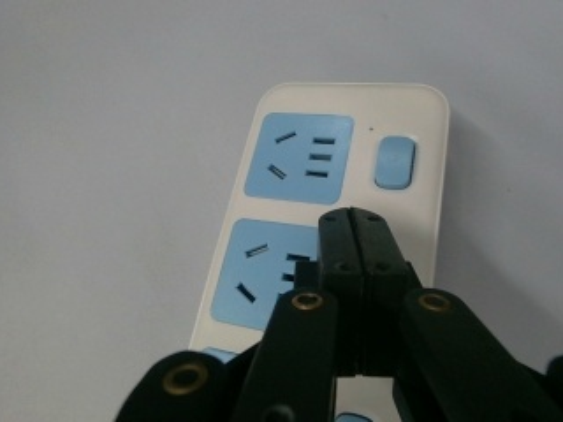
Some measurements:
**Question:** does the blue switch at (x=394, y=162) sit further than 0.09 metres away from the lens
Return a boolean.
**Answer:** True

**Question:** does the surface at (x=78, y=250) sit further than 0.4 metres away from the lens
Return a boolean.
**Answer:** False

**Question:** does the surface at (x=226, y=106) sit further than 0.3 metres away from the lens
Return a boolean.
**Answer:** False

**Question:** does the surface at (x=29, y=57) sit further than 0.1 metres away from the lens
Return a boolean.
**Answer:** True

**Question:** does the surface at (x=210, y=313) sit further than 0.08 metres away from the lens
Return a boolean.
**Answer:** True

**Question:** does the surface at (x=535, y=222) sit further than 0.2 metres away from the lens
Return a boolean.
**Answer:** False

